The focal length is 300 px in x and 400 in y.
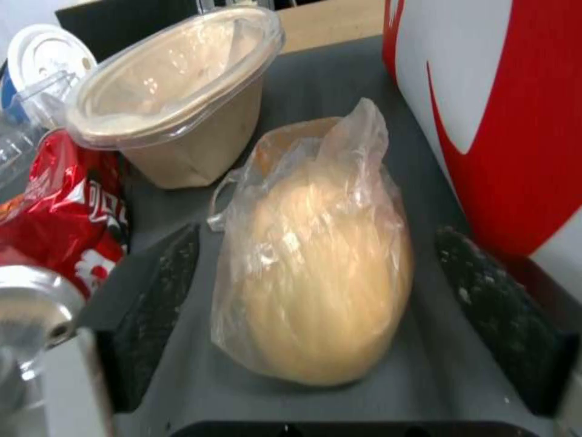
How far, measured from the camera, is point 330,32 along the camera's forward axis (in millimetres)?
484

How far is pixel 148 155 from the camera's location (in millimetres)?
198

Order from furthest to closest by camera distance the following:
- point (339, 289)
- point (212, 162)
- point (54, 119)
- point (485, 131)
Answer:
point (54, 119), point (212, 162), point (485, 131), point (339, 289)

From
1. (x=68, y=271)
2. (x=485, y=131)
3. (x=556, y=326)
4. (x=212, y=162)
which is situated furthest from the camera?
(x=212, y=162)

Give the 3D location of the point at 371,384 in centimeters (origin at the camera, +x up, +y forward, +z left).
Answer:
(-5.1, 12.1, -3.2)

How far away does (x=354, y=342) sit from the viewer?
0.103 m

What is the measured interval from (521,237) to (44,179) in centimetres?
27.6

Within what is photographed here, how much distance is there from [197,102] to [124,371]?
0.131m

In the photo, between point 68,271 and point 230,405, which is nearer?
point 230,405

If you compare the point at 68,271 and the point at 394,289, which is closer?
the point at 394,289

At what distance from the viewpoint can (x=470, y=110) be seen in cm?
13.4

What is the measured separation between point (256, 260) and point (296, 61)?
0.323 meters

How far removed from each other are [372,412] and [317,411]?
0.87 inches

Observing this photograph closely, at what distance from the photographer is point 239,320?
11.4cm

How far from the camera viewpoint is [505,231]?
0.120 metres

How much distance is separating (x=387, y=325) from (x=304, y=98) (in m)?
0.242

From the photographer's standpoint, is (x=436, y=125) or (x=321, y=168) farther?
(x=436, y=125)

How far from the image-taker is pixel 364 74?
324 mm

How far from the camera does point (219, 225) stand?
0.678ft

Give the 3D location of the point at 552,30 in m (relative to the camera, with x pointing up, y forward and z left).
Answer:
(0.043, 0.088, -0.078)

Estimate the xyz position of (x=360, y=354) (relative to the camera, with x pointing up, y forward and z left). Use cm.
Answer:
(-3.6, 10.5, -2.4)

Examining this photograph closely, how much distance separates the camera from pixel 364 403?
118 mm

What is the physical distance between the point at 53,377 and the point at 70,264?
13.2 centimetres
